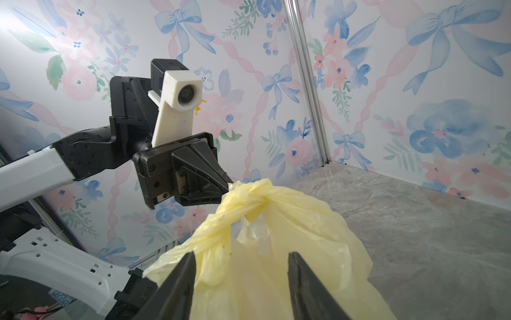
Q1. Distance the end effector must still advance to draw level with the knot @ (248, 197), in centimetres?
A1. 5.4 centimetres

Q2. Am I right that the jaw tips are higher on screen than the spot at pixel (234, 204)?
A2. no

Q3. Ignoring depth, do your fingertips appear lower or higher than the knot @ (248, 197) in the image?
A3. lower

